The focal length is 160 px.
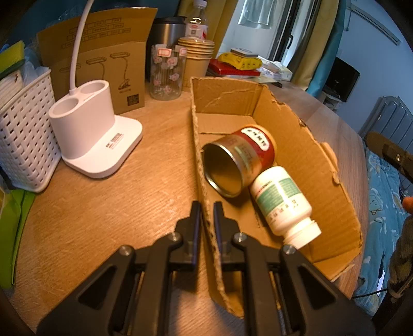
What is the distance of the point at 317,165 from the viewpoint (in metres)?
0.134

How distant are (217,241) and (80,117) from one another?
0.171 m

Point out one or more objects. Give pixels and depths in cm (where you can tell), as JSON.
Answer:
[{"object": "open cardboard box", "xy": [297, 144], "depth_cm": 16.4}, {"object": "white pill bottle", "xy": [280, 204], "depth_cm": 11.4}, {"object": "glass jar", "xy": [166, 74]}, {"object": "white lattice basket", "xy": [23, 140]}, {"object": "lamp carton", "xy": [103, 64], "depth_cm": 15.0}]

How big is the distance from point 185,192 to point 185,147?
0.067 metres

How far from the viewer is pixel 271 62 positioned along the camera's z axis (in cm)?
55.6

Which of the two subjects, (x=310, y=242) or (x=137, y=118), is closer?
(x=310, y=242)

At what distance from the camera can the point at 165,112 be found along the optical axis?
0.810 ft

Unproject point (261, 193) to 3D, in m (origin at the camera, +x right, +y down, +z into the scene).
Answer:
(0.049, 0.023, 0.132)

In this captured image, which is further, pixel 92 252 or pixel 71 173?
pixel 71 173

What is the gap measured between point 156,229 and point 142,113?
18.8cm

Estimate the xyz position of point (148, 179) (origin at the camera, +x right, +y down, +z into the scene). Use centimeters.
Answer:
(-6.0, 1.3, 16.0)

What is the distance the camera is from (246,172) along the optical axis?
0.410 ft

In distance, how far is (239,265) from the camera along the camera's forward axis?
0.065 m

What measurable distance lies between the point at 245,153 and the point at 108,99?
0.173m

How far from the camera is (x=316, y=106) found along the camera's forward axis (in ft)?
1.479

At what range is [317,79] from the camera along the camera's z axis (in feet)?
2.612

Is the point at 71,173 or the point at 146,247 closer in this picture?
the point at 146,247

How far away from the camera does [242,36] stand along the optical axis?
5.596ft
